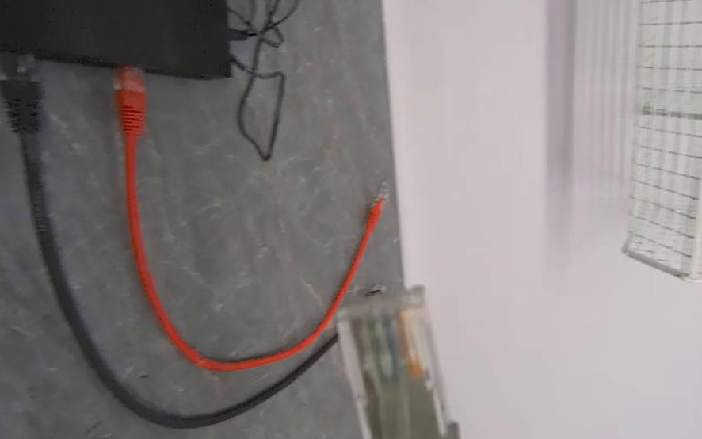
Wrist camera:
The range offset of point <310, 398> beyond point <23, 89> is 8.9 inches.
Between point <625, 205> and point <2, 331>, the one more in the foreground is point <2, 331>.
Looking through the camera, point <505, 57> is about 21.5 inches away.
In camera coordinates, point <593, 152> has a depth of 20.8 inches.
The estimated depth of point <513, 146> from the camera is 22.3 inches.
Point <625, 205> and point <593, 152> are 2.4 inches apart.
The direct distance between point <23, 89> and point <505, 57> works out to 16.7 inches.
